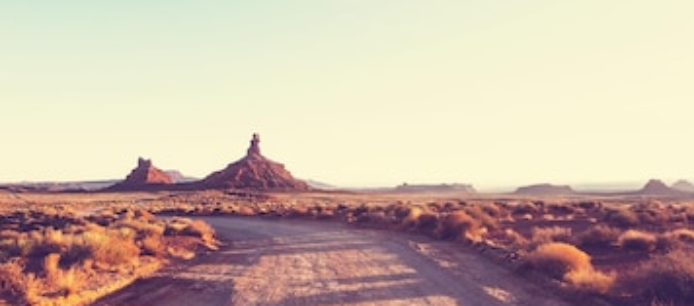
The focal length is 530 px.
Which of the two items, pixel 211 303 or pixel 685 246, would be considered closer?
pixel 211 303

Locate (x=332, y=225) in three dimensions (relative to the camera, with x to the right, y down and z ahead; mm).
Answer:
(-1044, 4784, 34320)

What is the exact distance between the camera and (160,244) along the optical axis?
18621mm

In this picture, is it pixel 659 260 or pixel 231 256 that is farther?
pixel 231 256

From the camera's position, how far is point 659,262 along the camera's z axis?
12142 millimetres

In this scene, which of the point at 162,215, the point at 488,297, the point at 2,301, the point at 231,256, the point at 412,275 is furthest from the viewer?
the point at 162,215

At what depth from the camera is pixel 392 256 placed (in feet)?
60.1

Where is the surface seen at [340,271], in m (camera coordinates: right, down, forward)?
(-0.23, 3.46, 15.09)

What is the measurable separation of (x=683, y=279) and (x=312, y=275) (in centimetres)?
847

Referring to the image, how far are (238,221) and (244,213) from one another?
10.9 m

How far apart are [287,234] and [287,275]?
12.5 metres

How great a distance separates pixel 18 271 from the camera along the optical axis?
462 inches

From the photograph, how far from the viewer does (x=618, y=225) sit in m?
28.1

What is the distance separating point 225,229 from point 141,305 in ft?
66.1

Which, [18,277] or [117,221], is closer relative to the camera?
[18,277]

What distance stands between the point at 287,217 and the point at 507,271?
2969 centimetres

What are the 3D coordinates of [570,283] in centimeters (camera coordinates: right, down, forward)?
(524, 313, 1276)

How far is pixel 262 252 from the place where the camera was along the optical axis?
19452mm

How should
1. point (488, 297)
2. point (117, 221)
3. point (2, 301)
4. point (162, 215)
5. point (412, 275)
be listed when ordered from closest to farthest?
point (2, 301)
point (488, 297)
point (412, 275)
point (117, 221)
point (162, 215)

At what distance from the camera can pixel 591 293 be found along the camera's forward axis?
11.7 m

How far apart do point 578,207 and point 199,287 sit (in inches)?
1516

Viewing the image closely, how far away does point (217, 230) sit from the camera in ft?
95.1

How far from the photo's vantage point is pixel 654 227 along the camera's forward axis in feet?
90.1
